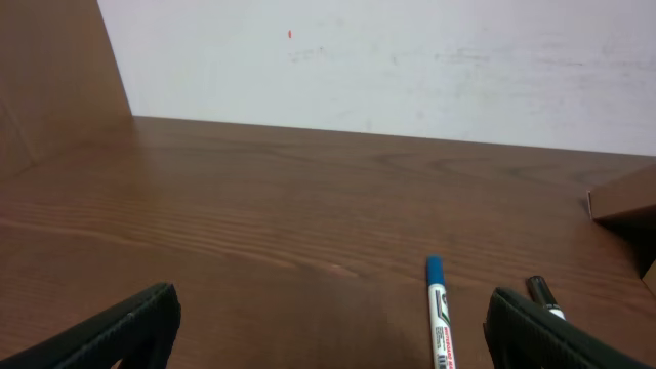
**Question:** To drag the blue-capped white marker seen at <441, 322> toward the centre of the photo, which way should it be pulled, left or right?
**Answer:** left

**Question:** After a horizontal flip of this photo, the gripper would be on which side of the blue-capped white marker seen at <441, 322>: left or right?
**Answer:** right

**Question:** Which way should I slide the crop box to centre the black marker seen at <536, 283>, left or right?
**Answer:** right

